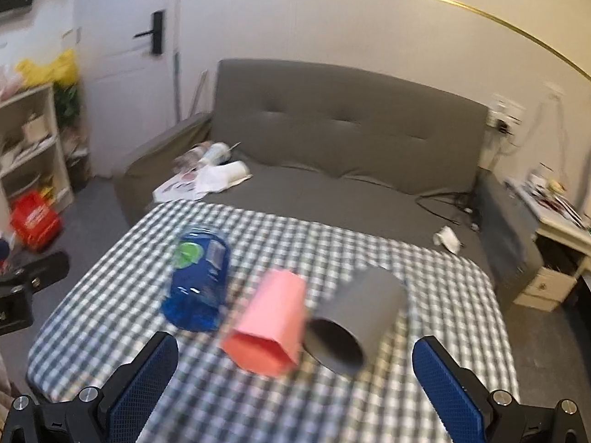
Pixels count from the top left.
Query: After releasing the blue bottle near 193,305, which way in the camera image should the wrist move to get to the grey round cup, right or left?
Result: right
Query: To set a block down between the grey round cup and the blue bottle near 193,305 in the image, which side of the blue bottle near 193,305 should it go on, left or right?
Result: right
